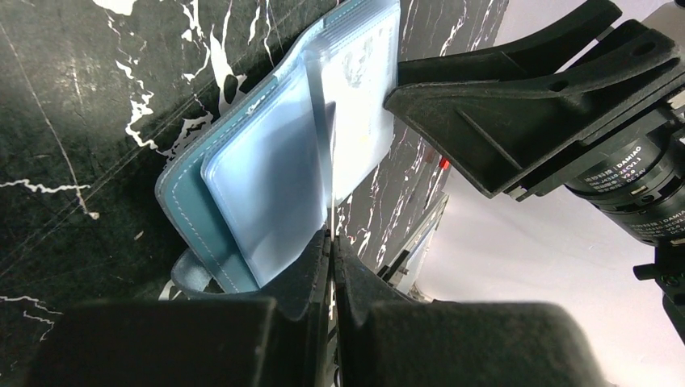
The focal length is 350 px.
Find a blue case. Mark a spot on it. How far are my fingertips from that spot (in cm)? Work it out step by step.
Where the fingertips would meet: at (330, 238), depth ≈ 14.9 cm
Blue case: at (248, 217), depth ≈ 13.1 cm
Forward = object depth - fingertip depth = 13.1 - 14.9 = -1.8 cm
Right of the fingertips ≈ -3.1 cm
Down from the fingertips ≈ -1.0 cm
Distance = sqrt(forward^2 + right^2 + down^2) = sqrt((-1.8)^2 + (-3.1)^2 + (-1.0)^2) = 3.7 cm
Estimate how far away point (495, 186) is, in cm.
19.9
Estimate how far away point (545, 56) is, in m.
0.196
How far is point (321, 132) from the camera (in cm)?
15.8
